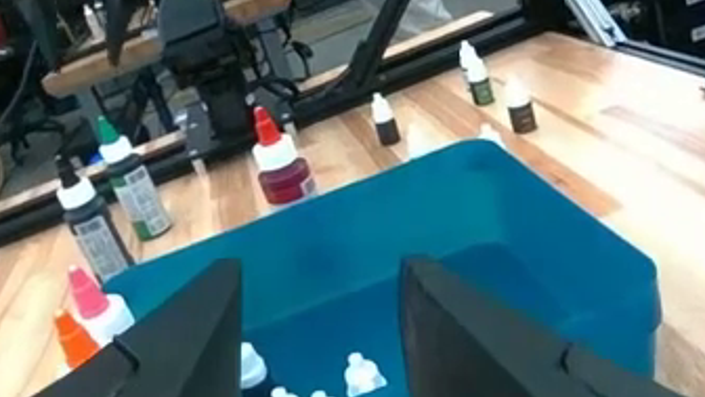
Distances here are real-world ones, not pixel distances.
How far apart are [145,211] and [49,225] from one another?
0.669 feet

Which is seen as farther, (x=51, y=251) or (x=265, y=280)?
(x=51, y=251)

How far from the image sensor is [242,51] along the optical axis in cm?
70.6

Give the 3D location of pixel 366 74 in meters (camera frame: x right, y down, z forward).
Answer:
(0.013, -0.140, 0.769)

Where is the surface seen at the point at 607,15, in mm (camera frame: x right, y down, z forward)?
(254, -185, 715)

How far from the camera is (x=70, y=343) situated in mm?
268

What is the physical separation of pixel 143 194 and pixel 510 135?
1.070 feet

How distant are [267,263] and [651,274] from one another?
0.742 feet

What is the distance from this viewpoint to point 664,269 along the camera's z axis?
0.373 m

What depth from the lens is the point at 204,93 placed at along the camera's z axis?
2.364 ft

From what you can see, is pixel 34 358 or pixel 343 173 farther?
pixel 343 173

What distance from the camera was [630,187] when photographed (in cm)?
45.0

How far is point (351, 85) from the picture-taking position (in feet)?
2.522

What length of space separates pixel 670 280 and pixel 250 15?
1.611 ft

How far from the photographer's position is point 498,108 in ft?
2.095

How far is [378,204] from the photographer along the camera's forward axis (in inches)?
16.88

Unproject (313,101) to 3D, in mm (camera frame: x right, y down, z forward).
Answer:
(-45, -108, 756)

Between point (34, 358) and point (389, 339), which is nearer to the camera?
point (389, 339)

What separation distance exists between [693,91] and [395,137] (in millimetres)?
237

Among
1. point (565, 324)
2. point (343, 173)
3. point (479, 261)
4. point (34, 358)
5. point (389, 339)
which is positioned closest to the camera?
point (565, 324)

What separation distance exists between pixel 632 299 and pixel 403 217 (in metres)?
0.183

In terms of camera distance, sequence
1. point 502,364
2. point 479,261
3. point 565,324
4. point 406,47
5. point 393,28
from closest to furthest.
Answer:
point 502,364, point 565,324, point 479,261, point 393,28, point 406,47

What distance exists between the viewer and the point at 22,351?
1.627 ft
